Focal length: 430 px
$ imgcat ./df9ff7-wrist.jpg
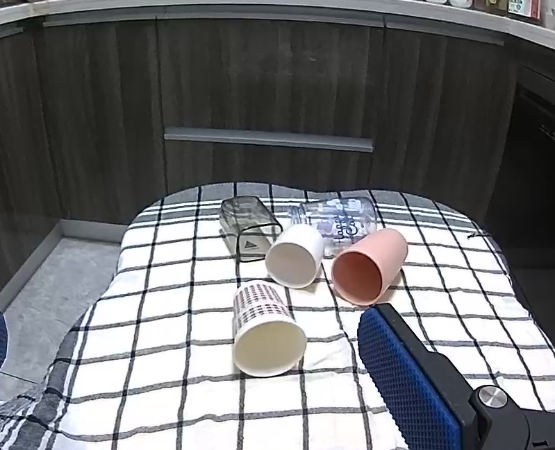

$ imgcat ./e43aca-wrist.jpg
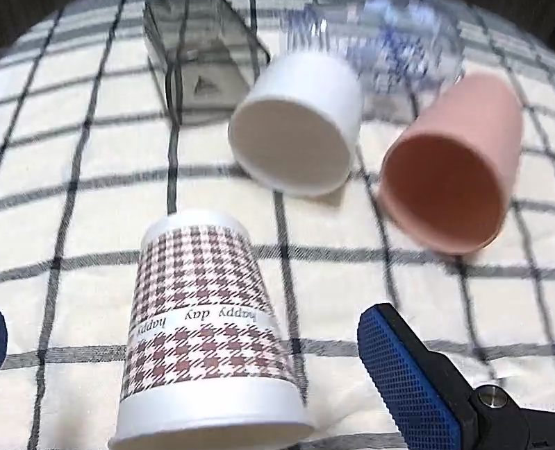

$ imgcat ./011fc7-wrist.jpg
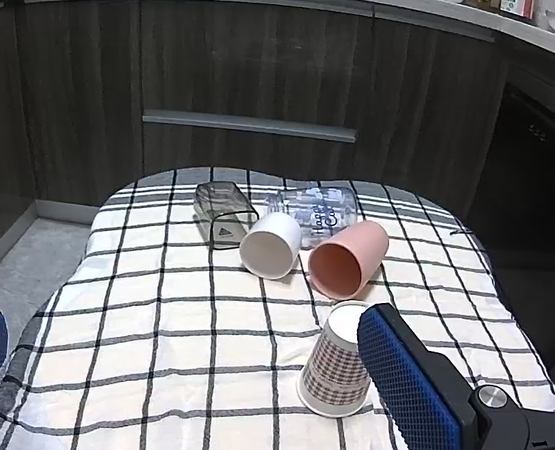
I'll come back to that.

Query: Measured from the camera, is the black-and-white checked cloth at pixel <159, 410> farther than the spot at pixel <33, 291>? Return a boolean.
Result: False
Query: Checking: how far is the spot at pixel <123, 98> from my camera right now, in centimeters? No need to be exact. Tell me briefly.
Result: The camera is 107 cm from the spot at pixel <123, 98>.
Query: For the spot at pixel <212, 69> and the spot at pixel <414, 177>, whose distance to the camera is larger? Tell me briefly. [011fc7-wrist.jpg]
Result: My answer is the spot at pixel <414, 177>.
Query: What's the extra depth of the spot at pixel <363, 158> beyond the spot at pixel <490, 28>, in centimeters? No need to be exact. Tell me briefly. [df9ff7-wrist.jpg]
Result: My estimate is 23 cm.
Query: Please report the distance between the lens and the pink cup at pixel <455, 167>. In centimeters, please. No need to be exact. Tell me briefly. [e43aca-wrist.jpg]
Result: Depth: 22 cm.
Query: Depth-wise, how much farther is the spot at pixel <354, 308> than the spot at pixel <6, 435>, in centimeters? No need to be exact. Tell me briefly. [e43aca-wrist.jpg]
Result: It's 6 cm deeper.
